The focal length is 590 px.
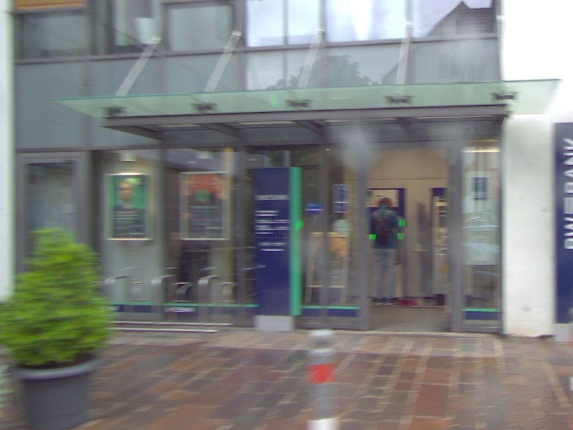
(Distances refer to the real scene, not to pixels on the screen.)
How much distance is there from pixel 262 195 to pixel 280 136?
0.79 meters

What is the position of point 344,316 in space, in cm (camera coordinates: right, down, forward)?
(73, 122, 736)

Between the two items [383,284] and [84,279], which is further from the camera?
[383,284]

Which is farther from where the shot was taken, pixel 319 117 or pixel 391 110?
pixel 319 117

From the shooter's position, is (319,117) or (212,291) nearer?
(319,117)

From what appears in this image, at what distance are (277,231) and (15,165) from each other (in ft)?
12.8

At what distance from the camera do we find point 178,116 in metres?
6.66

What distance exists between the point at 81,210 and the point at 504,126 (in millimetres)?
5628

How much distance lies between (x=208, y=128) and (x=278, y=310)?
95.7 inches

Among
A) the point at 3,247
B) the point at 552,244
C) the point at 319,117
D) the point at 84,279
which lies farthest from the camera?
the point at 3,247

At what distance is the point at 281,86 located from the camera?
632 centimetres

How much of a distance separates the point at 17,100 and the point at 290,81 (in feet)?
12.9

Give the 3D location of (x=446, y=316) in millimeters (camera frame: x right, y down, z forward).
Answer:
(2009, 1229, 7179)

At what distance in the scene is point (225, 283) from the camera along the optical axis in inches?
323

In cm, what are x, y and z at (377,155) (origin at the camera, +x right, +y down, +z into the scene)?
(165, -104, 1058)

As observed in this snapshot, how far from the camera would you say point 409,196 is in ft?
34.0

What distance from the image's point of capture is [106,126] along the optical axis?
829cm

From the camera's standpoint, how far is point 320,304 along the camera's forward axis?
733 cm

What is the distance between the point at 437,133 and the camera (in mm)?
7011

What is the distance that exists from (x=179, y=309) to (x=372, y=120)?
350 cm

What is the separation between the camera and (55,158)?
8.86 meters

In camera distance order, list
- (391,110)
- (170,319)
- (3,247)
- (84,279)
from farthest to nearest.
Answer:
(3,247)
(170,319)
(391,110)
(84,279)

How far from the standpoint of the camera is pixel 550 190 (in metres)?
6.42
